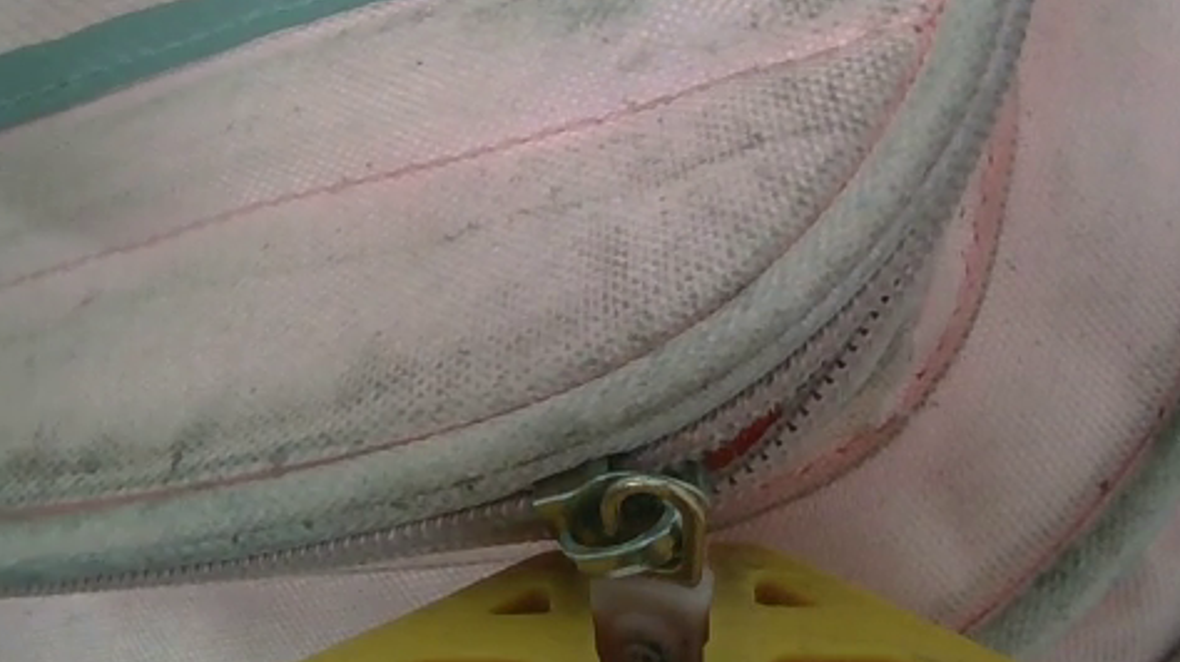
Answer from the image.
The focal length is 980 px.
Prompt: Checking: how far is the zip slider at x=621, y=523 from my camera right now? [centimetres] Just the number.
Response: 8.1

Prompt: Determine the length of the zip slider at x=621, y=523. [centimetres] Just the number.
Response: 1.4

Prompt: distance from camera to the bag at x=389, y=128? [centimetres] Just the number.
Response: 10.2

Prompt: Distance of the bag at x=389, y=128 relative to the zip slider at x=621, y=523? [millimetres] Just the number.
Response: 48

